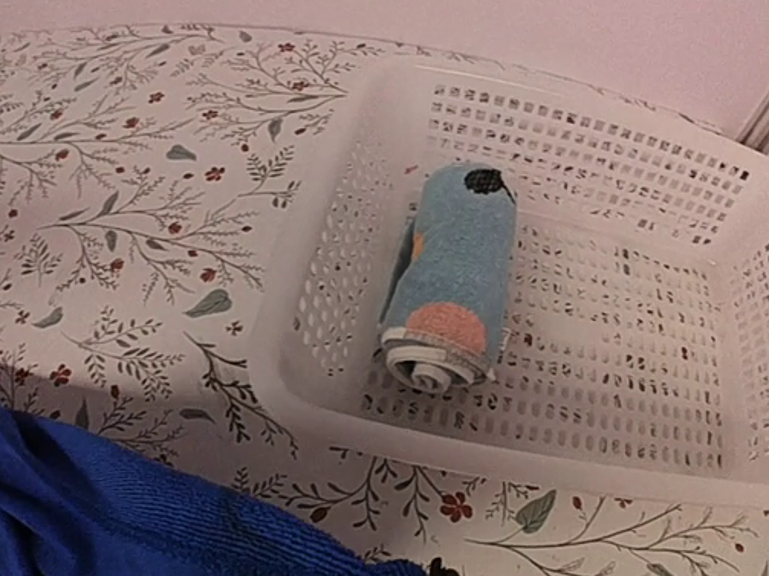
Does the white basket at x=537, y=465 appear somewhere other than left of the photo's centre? Yes.
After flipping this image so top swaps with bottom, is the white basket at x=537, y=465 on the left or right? Right.
